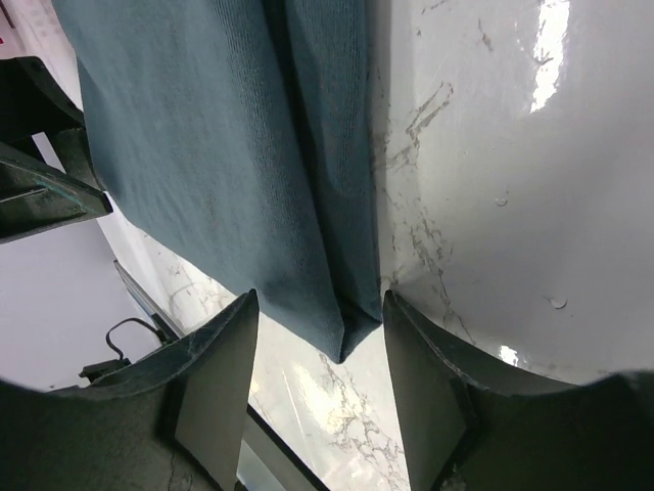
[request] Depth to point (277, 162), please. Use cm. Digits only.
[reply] 11.4
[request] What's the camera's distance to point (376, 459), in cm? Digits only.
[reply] 24.1
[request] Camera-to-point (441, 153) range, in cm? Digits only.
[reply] 10.4
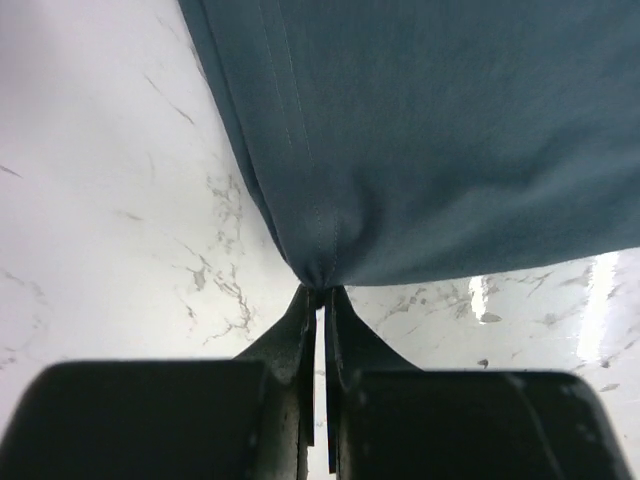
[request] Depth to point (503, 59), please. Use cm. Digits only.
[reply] 13.0
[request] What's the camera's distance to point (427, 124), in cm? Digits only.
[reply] 14.2
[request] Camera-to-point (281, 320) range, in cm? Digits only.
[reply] 10.4
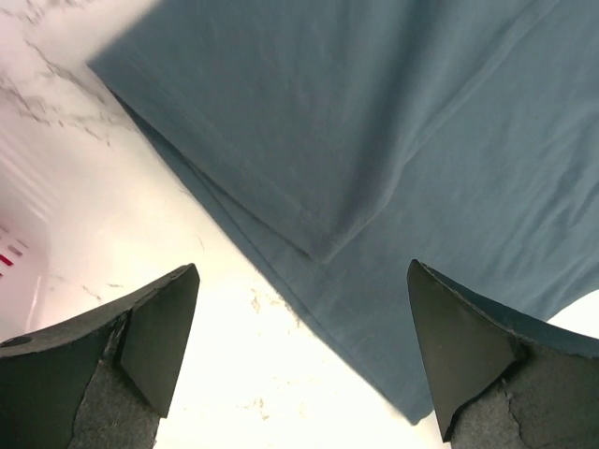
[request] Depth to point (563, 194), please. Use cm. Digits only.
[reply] 25.4
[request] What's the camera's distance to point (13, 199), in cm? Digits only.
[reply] 18.2
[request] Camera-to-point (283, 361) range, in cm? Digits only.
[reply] 25.7
